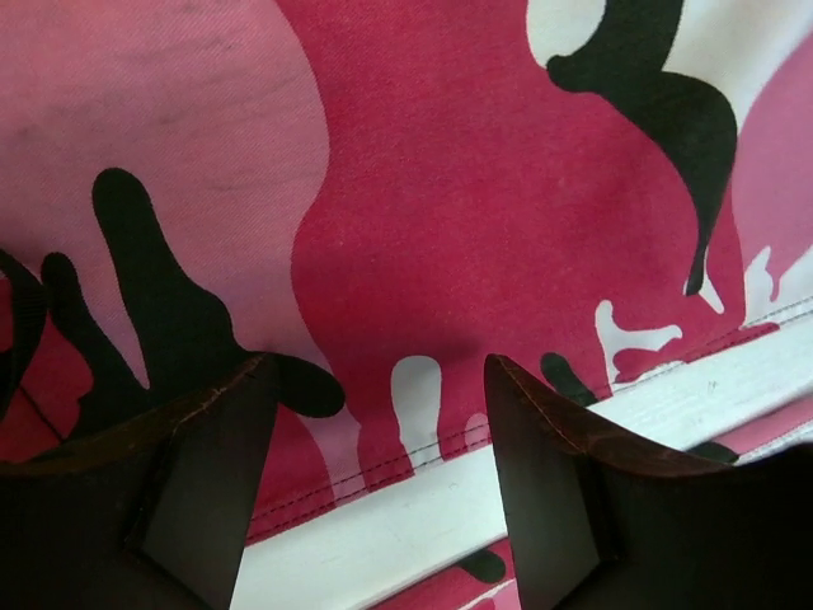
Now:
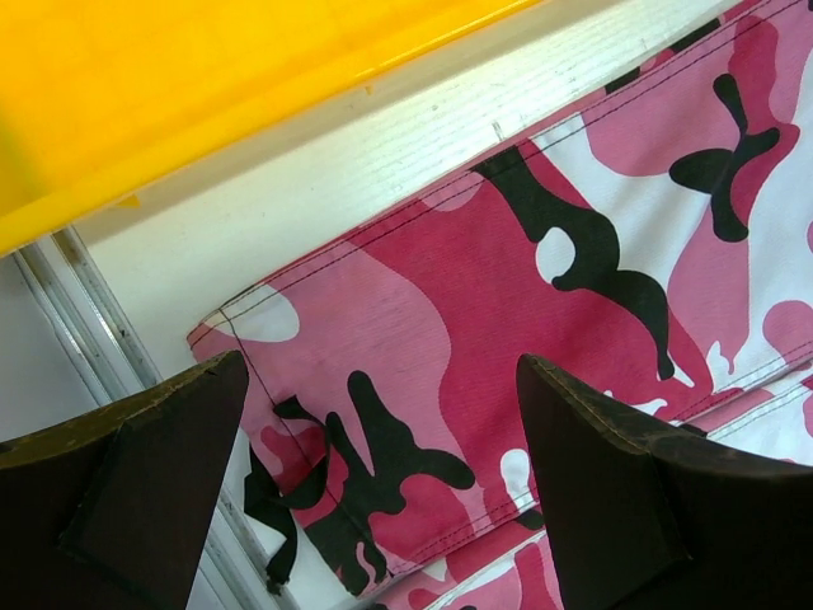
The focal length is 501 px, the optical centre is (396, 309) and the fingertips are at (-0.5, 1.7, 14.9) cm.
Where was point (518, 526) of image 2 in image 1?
[468, 578]
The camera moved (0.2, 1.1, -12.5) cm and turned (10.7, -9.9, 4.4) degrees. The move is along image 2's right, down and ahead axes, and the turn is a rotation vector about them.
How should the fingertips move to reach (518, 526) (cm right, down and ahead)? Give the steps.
Match in image 1: (468, 578)
Lens distortion: small
Corrected for the turn = (468, 578) rotated by (-10.7, 9.9, -4.4) degrees = (605, 720)
Parallax in y = 720 - 526 = 194 px
Pixels from centre = 720 - 309 = 411 px
Depth = (focal length · move down - pixels from centre · move ahead) / parallax = (501 · 1.1 - 411 · (-12.5)) / 194 = (551.1 - (-5137.5)) / 194 = 5688.6 / 194 = 29.3 cm
Right of the camera = (x - centre x) · depth / focal length = (518 - 396) · 29.3 / 501 = 7.1 cm
Down from the camera = (y - centre y) · depth / focal length = (526 - 309) · 29.3 / 501 = 12.7 cm
Offset = (right, down, depth) - fingertips = (7.1, 12.7, 29.3) - (-0.5, 1.7, 14.9) = (7.6, 11.0, 14.4) cm
Between the fingers? no
